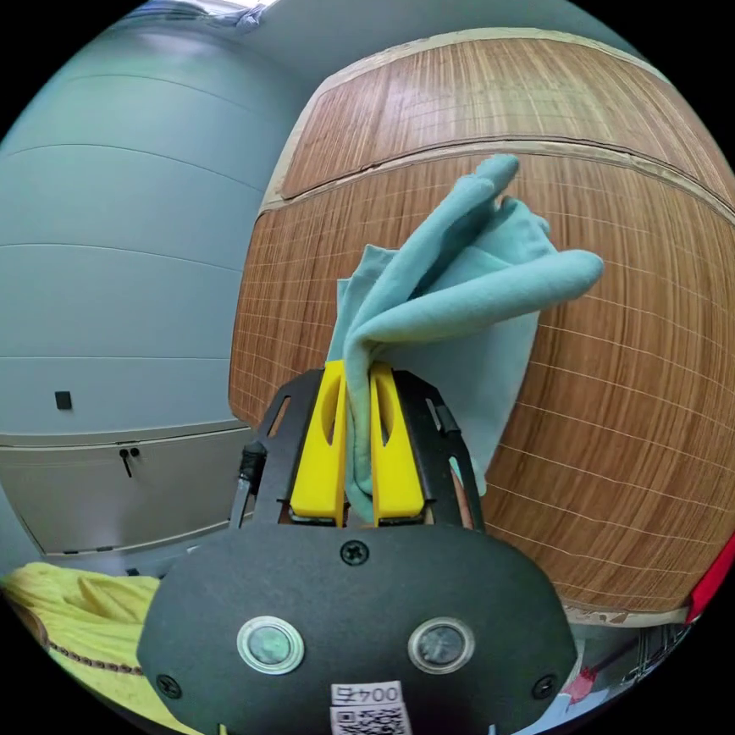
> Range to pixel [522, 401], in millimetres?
around 204mm
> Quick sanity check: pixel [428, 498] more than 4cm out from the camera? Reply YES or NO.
YES
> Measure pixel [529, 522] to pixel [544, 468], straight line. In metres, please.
around 0.066m
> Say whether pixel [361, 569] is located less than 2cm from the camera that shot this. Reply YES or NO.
NO
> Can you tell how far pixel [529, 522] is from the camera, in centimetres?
around 18.7cm
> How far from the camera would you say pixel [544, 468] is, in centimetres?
around 18.7cm
